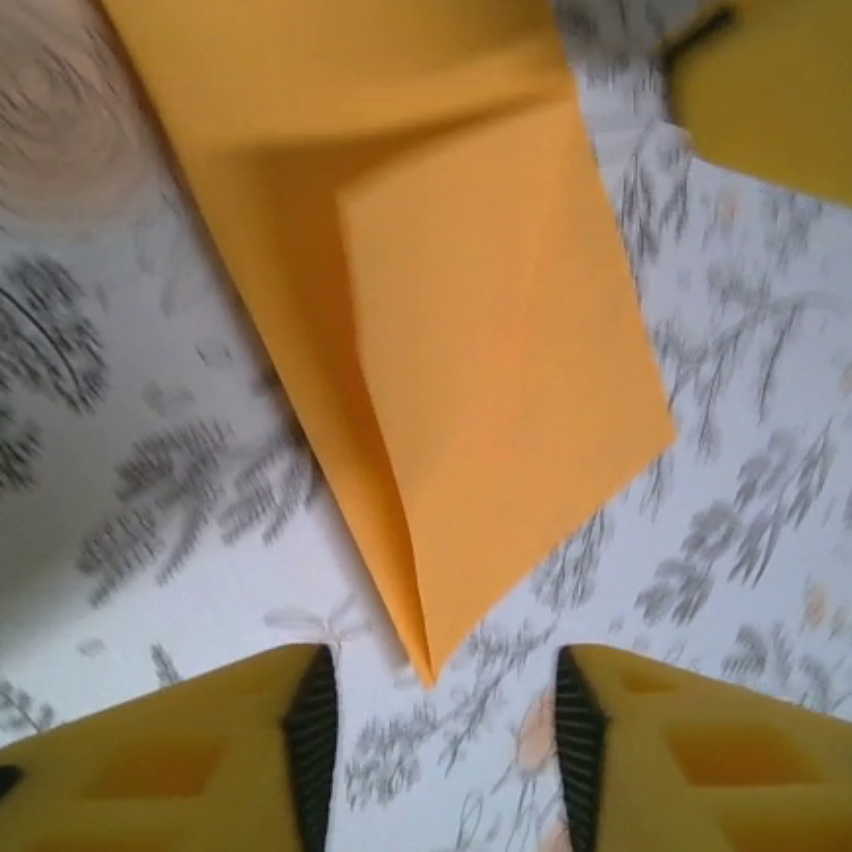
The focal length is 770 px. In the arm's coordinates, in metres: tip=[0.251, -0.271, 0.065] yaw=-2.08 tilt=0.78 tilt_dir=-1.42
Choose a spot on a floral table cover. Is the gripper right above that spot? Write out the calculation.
Floral table cover: at (63, 510)
Where the gripper would land: (267, 598)
Error right in the picture ≈ -0.032 m
Error up in the picture ≈ 0.019 m
Picture right, in the arm's axes = (cos(yaw), sin(yaw)) = (cos(-2.08), sin(-2.08)) = (-0.487, -0.873)
Picture up, in the arm's axes = (-sin(yaw), cos(yaw)) = (0.873, -0.487)
Move = error right · picture right + error up · picture up = -0.032 · (-0.487, -0.873) + 0.019 · (0.873, -0.487) = (0.032, 0.019) m
Target = tip + move = (0.251, -0.271) + (0.032, 0.019) = (0.283, -0.252) m
Distance to move = √(0.032² + 0.019²) = 0.037 m
Lined up (within 0.02 m)? 0.037 ≥ 0.02, so no
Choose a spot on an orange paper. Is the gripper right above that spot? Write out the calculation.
Orange paper: at (361, 83)
Where the gripper would land: (267, 598)
Error right in the picture ≈ 0.017 m
Error up in the picture ≈ 0.092 m
Picture right, in the arm's axes = (cos(yaw), sin(yaw)) = (cos(-2.08), sin(-2.08)) = (-0.487, -0.873)
Picture up, in the arm's axes = (-sin(yaw), cos(yaw)) = (0.873, -0.487)
Move = error right · picture right + error up · picture up = 0.017 · (-0.487, -0.873) + 0.092 · (0.873, -0.487) = (0.072, -0.060) m
Target = tip + move = (0.251, -0.271) + (0.072, -0.060) = (0.323, -0.331) m
Distance to move = √(0.072² + (-0.060)²) = 0.094 m
Lined up (within 0.02 m)? 0.094 ≥ 0.02, so no
